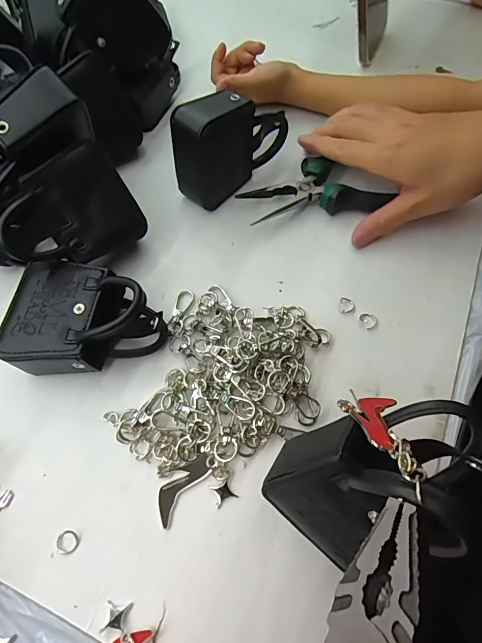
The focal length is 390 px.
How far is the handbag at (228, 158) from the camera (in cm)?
32.6
